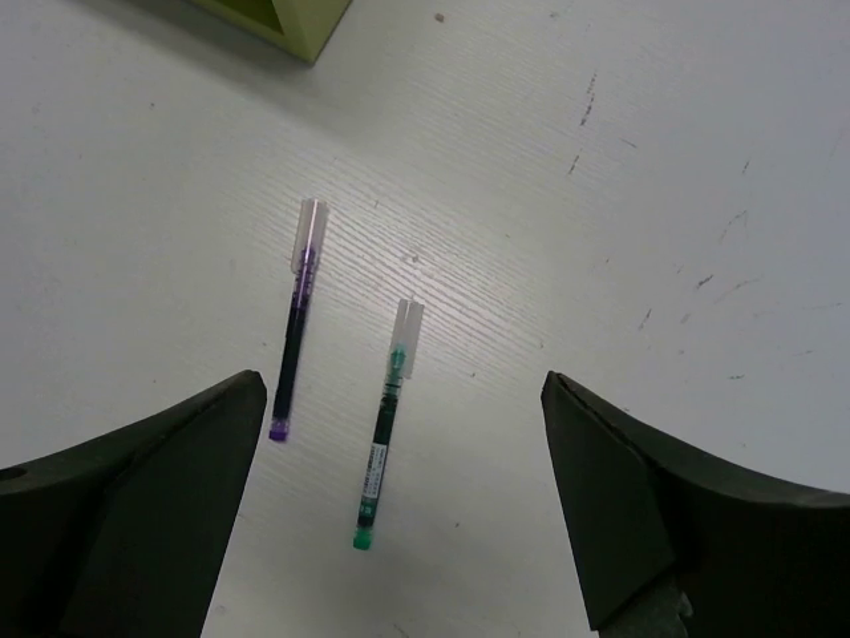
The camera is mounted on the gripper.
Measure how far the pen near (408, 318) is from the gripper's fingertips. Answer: 159 mm
